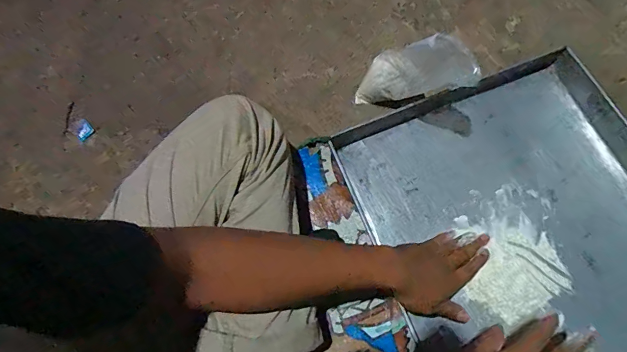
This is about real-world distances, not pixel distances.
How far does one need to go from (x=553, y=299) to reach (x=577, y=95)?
315mm

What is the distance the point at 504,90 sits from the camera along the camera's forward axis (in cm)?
63.6

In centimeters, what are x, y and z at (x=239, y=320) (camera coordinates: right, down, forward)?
(-8.3, 16.1, 43.5)

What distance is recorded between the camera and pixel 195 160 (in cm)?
44.6

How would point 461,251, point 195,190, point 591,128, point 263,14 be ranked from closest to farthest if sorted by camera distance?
point 195,190 < point 461,251 < point 591,128 < point 263,14

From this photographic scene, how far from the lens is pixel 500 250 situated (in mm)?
563

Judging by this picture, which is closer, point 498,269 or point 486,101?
point 498,269

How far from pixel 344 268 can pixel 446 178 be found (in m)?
0.268

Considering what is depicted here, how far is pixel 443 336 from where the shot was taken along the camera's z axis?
543mm

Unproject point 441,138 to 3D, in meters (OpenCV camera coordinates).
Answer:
(0.204, -0.060, 0.625)

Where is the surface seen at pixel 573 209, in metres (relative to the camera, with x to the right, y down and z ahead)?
(0.386, 0.050, 0.580)

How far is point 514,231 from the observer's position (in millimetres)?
571

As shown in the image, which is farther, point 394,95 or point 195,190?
point 394,95

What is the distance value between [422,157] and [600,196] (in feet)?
0.866

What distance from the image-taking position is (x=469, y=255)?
0.543 m

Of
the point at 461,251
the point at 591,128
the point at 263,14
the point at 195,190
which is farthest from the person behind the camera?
the point at 263,14

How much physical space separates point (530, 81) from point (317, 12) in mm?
386

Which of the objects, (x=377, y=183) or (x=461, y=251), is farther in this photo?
(x=377, y=183)

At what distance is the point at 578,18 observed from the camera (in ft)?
2.259

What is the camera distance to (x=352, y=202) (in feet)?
1.962

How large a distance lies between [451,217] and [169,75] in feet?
1.812

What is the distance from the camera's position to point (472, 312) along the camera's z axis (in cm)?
54.1

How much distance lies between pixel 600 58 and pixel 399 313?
0.549 m
